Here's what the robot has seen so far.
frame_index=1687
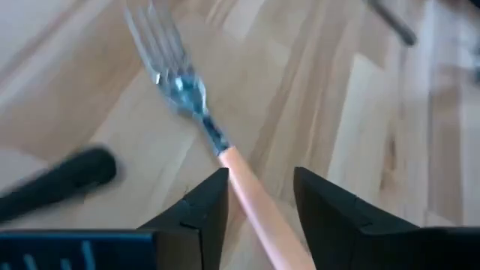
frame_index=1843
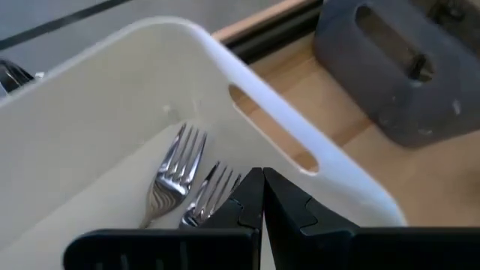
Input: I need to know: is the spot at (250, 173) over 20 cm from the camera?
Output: No
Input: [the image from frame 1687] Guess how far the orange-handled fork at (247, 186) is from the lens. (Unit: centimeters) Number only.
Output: 12.9
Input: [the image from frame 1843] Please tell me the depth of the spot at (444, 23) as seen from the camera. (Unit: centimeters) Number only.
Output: 22.1
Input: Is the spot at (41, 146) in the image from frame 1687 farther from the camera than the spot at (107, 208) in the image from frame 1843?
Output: No
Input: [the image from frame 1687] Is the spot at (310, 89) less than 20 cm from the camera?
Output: Yes
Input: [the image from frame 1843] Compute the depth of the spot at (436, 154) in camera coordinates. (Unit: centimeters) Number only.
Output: 17.6
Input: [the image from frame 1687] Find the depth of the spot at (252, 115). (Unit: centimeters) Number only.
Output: 15.0
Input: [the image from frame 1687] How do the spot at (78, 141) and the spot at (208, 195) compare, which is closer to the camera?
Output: spot at (208, 195)
